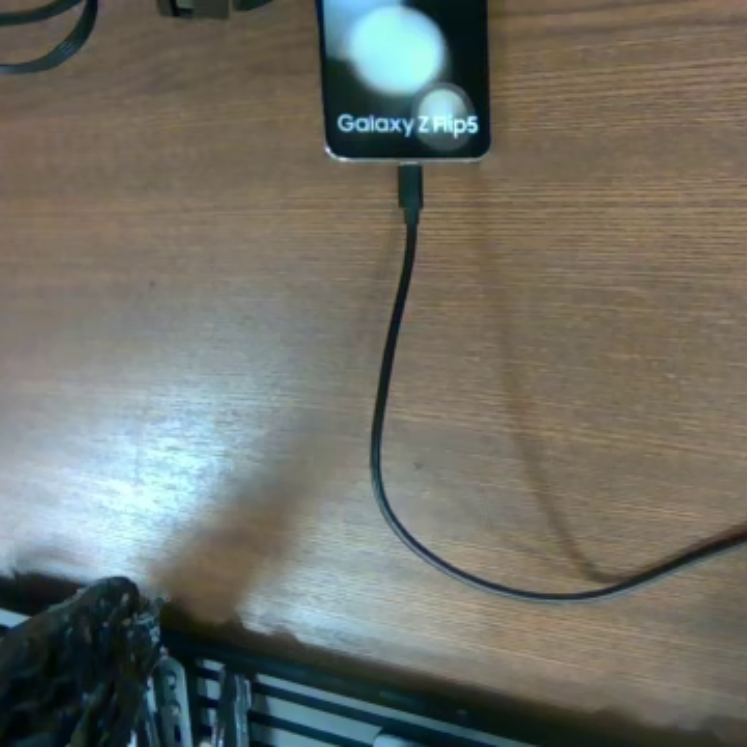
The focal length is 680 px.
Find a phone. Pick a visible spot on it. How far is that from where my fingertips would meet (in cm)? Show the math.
Where the fingertips would meet: pixel (471, 619), depth ≈ 9.5 cm
Phone: pixel (403, 44), depth ≈ 28.8 cm
Ahead = object depth − fingertip depth = 28.8 − 9.5 = 19.3 cm
Right of the fingertips ≈ -3.0 cm
Down from the fingertips ≈ -17.5 cm
Straight-line distance = √(ahead² + right² + down²) = √(19.3² + (-3.0)² + (-17.5)²) = 26.2 cm
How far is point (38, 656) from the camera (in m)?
0.071
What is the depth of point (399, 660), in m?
0.369
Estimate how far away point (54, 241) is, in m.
0.404
